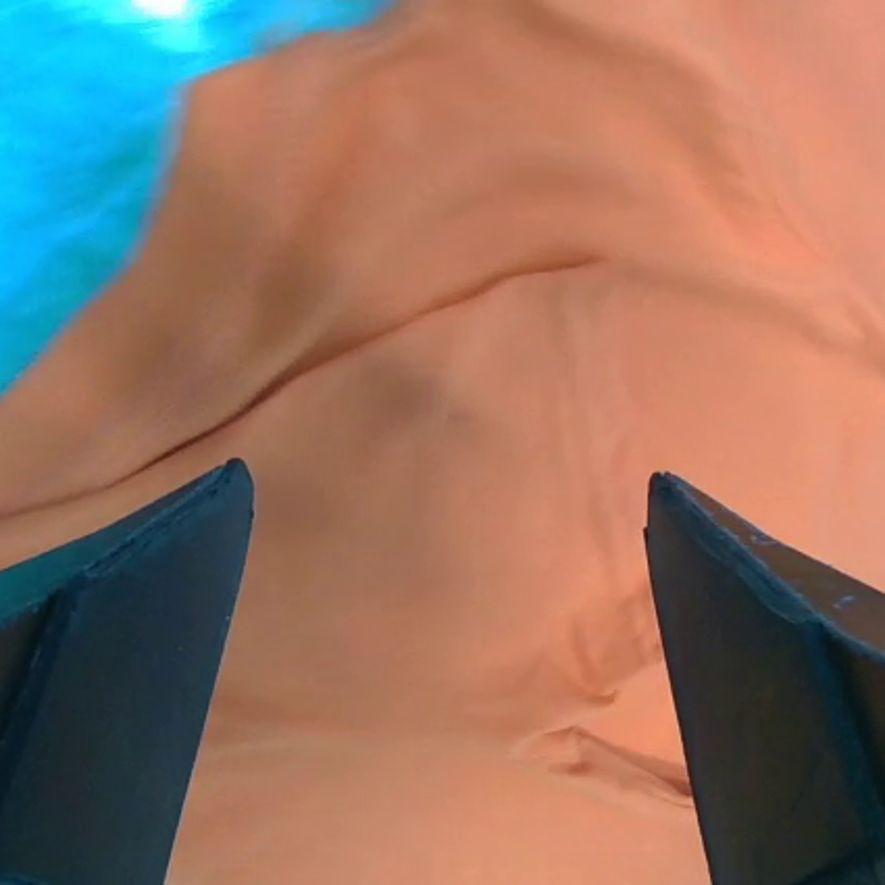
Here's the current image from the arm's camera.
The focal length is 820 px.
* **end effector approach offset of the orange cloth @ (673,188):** 0.13 m
